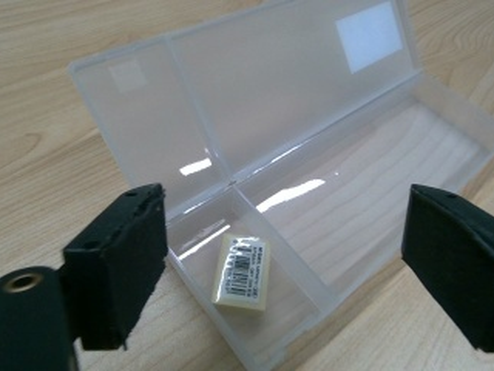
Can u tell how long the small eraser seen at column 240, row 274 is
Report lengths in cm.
3.2 cm
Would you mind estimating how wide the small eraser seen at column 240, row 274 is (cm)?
2.2 cm
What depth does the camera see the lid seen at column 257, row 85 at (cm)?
16.7 cm
